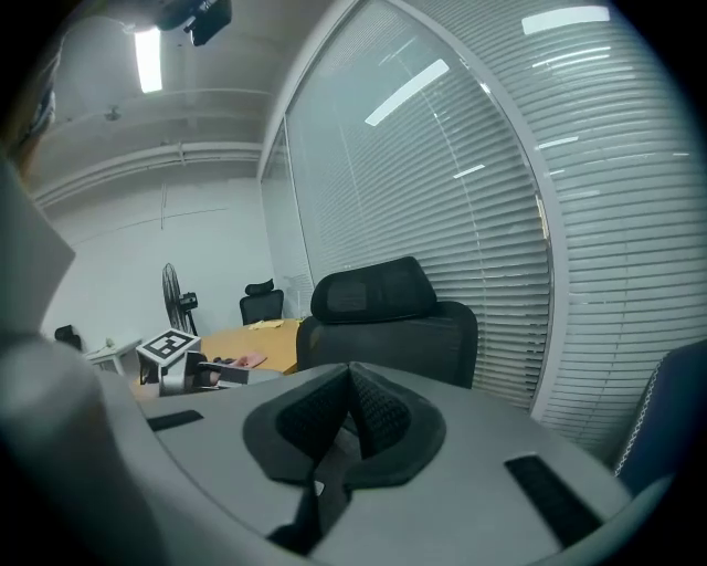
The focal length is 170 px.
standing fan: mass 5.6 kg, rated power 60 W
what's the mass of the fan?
The fan's mass is listed as 5.6 kg.
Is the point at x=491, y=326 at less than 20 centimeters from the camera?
No
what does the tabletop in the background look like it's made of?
It looks like wood or a wood-effect laminate.
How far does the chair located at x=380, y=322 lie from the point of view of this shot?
44.0 centimeters
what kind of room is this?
It looks like an office or meeting room with glass partitions.
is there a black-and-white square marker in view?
Yes, there's one on the left side of the view.
